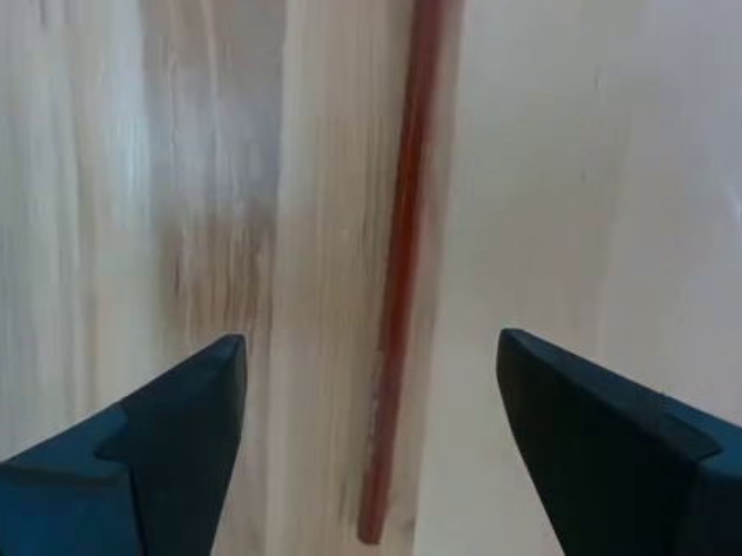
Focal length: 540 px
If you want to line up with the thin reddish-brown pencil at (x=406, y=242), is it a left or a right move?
right

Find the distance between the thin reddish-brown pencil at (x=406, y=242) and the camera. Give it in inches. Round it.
approx. 6 inches

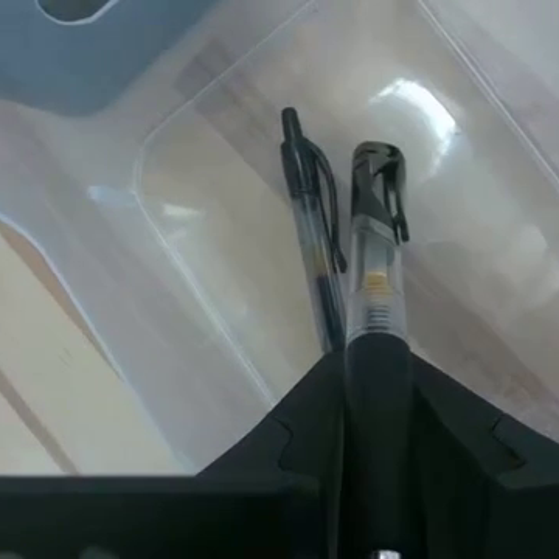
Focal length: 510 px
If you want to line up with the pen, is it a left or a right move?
left

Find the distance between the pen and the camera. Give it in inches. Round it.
approx. 7 inches

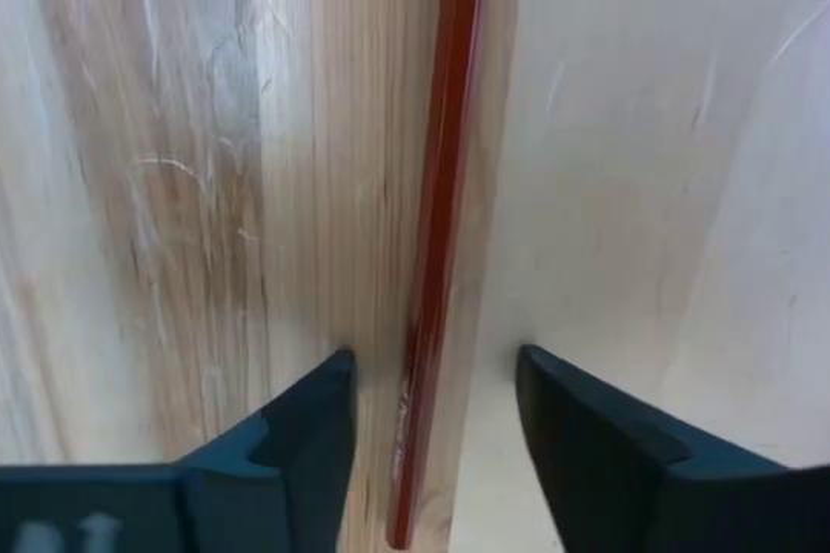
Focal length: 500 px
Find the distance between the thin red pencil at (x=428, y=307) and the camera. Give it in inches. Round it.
approx. 4 inches

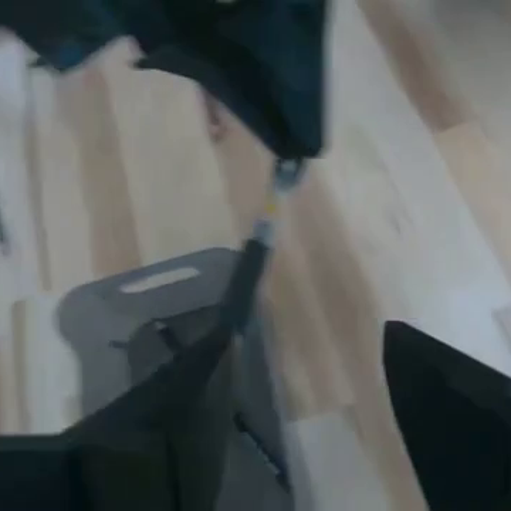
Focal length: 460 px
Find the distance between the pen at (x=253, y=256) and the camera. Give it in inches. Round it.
approx. 7 inches

